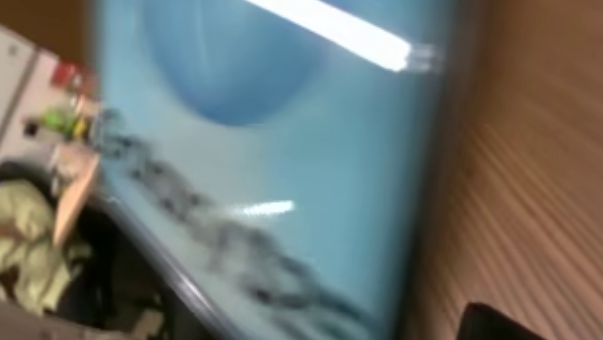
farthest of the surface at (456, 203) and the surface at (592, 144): the surface at (456, 203)
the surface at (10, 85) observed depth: 254.0 centimetres
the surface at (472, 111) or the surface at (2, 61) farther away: the surface at (2, 61)
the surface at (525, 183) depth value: 42.0 centimetres
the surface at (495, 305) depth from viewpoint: 40.9 centimetres
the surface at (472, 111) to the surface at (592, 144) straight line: 10.3 centimetres
